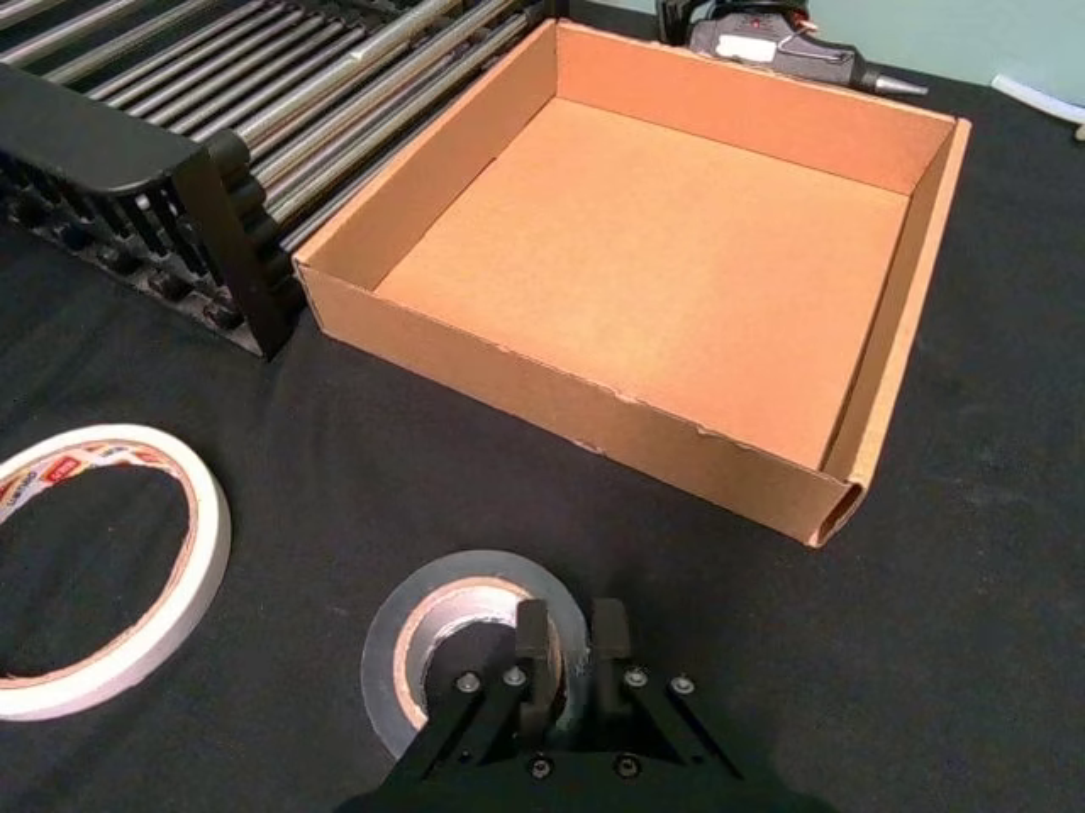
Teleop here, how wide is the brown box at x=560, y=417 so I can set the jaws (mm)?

approx. 202 mm

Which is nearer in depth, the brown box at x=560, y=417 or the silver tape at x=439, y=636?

the silver tape

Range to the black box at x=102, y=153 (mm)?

approx. 192 mm

